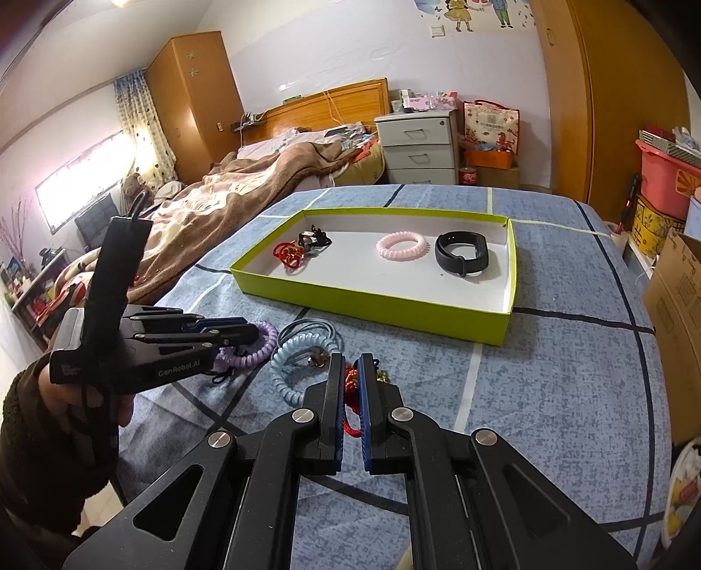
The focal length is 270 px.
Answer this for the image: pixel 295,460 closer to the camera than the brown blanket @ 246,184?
yes
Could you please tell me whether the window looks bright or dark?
Very bright, nearly washed out.
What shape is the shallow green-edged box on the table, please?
It is rectangular, with low sides and an open top.
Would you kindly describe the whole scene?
A bedroom is seen past two dark gripper jaws, with a table covered by a blue-grey patterned cloth in front. On the table are a shallow tray and several bands and coils, and a hand at the left holds another black gripper device. Behind the table are an unmade bed, a grey chest of drawers and wooden cupboards.
